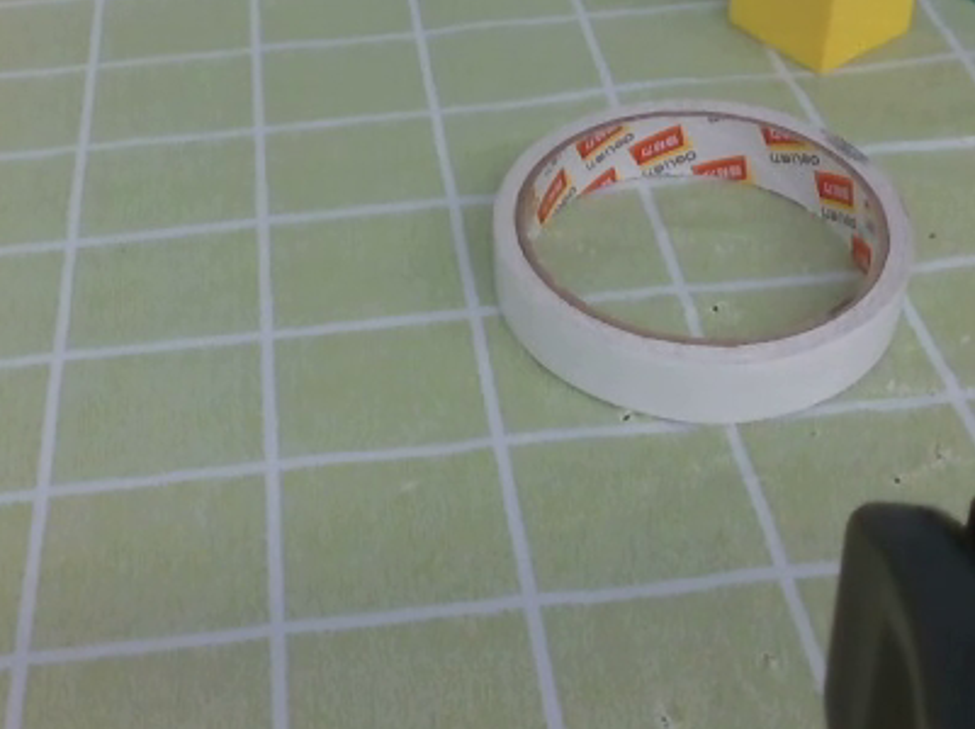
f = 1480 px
Query: Is the tape roll less than 0.05 meters wide from edge to edge?
a: No b: Yes
Result: a: No
Query: left or right: which way should the tape roll move to be centred horizontally in the shot?
a: left b: right
Result: a: left
